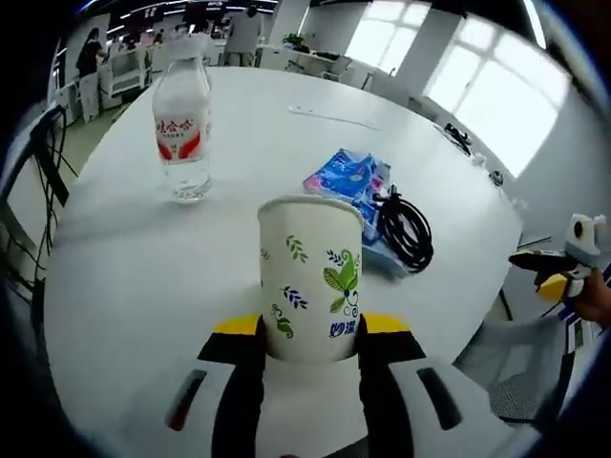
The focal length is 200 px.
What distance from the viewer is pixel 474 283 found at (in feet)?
0.893

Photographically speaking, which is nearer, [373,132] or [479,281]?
[479,281]

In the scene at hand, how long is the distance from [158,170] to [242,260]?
18.8 cm

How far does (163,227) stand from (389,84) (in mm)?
2133

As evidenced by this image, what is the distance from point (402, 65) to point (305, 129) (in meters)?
3.261

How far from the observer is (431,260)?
0.809 feet

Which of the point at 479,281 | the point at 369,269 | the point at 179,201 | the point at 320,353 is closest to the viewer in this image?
the point at 320,353

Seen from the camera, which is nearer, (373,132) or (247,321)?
(247,321)

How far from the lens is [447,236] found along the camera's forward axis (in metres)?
0.324

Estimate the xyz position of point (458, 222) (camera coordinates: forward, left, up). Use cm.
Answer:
(37.5, -33.7, 1.0)

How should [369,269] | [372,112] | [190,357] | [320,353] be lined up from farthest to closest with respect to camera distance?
[372,112]
[369,269]
[190,357]
[320,353]

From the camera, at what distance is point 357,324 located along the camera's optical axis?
96 millimetres

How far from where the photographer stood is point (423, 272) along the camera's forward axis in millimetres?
249

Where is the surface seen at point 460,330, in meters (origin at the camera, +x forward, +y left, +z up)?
(0.206, -0.218, -0.151)

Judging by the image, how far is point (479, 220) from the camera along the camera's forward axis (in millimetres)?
443

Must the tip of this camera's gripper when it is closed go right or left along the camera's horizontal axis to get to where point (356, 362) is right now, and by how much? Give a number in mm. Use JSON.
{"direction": "right", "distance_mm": 45}

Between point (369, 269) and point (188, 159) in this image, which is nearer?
point (188, 159)

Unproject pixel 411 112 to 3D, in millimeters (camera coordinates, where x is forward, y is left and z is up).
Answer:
(1145, -717, 825)

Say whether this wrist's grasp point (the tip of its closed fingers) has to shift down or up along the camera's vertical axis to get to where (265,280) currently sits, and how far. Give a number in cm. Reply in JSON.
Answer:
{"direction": "up", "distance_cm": 2.4}

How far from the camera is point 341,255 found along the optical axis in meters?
0.095

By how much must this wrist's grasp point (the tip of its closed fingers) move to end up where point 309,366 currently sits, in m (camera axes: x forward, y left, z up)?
(0.021, -0.001, -0.071)

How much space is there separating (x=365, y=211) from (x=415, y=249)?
95 mm

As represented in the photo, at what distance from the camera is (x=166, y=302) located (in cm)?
13.6

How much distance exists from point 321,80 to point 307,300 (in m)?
1.061

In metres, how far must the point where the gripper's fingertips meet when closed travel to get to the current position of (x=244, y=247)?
0.101

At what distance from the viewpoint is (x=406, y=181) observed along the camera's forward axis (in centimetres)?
38.7

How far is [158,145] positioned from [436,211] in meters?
0.458
